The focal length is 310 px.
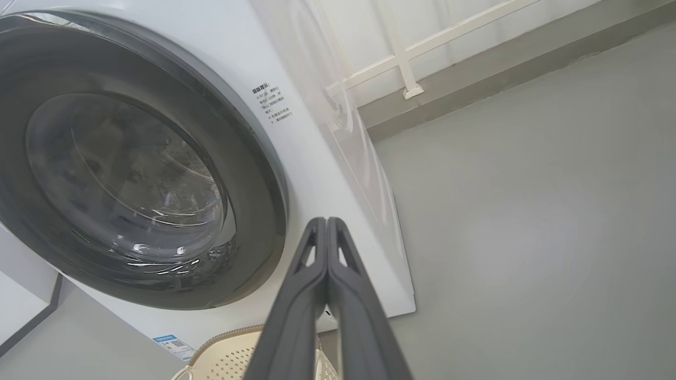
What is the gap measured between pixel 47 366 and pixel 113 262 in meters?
1.012

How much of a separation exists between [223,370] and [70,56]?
0.580m

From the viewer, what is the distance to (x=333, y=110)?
18.80 inches

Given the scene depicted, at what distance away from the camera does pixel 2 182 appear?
15.49 inches

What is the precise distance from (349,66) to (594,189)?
80.3cm

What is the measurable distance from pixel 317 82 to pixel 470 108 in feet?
2.625

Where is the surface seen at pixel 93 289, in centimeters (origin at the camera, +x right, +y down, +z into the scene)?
(-43.7, 17.8, 50.9)

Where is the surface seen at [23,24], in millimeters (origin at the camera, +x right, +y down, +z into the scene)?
(-308, -162, 253)

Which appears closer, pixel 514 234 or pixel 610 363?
pixel 610 363

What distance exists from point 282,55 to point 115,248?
0.439 meters

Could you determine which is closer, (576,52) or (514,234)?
(514,234)

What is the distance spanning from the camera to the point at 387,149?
1091 millimetres

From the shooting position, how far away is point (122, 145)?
1.418 ft

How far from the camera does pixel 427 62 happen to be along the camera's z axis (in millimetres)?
1146

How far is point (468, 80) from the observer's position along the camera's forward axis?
104.4cm

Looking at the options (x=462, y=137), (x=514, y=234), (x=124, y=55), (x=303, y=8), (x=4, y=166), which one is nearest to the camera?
(x=124, y=55)

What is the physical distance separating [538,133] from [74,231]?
1061 millimetres

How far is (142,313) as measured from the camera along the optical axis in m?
0.604

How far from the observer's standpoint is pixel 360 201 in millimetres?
434

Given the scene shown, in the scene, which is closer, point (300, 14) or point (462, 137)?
point (300, 14)

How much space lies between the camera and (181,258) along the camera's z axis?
48.6 cm

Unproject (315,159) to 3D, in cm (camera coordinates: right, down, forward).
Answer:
(-2.9, -3.9, 38.4)

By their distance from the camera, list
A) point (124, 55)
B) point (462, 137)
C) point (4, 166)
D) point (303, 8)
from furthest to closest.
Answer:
point (462, 137)
point (303, 8)
point (4, 166)
point (124, 55)
